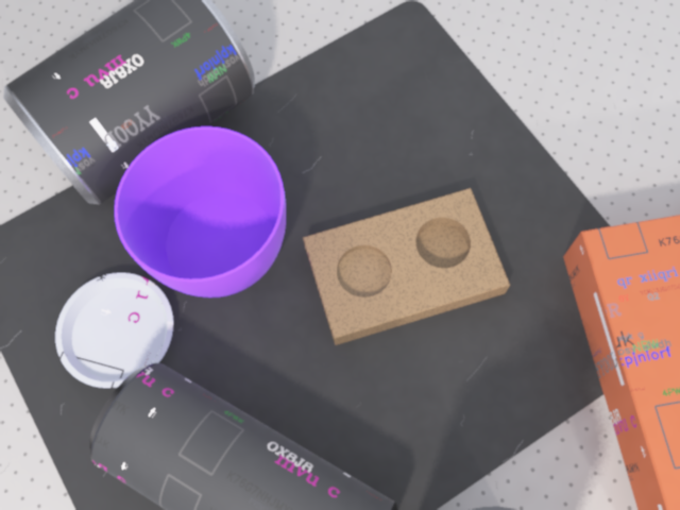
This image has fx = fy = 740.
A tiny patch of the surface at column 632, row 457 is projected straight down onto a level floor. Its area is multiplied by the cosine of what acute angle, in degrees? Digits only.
90
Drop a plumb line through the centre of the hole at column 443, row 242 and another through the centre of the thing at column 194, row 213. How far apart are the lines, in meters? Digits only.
0.118
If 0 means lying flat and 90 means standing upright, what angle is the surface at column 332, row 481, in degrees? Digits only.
49
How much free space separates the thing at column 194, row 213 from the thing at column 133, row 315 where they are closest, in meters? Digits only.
0.008
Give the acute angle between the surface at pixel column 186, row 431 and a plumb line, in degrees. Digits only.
76
